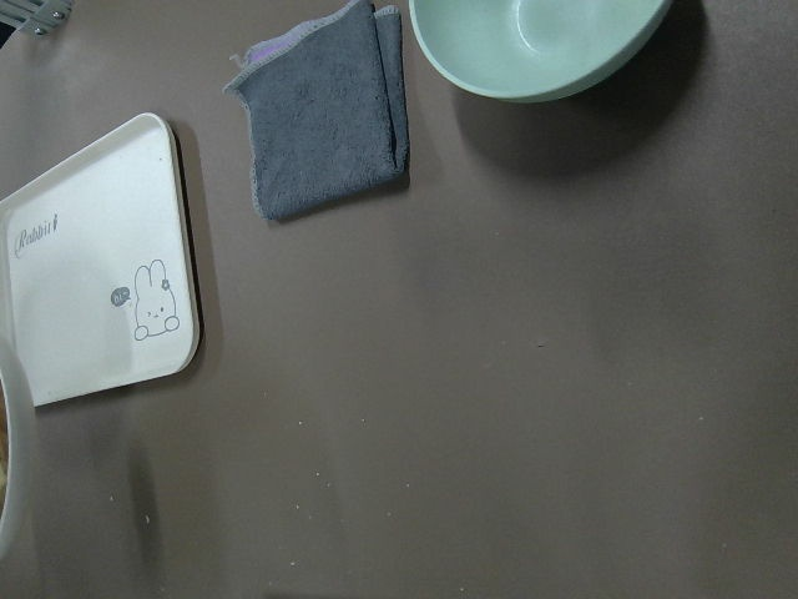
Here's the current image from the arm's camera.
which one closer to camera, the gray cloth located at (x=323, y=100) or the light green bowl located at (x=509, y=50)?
the light green bowl
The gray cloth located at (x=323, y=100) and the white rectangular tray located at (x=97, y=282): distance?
29.5 centimetres
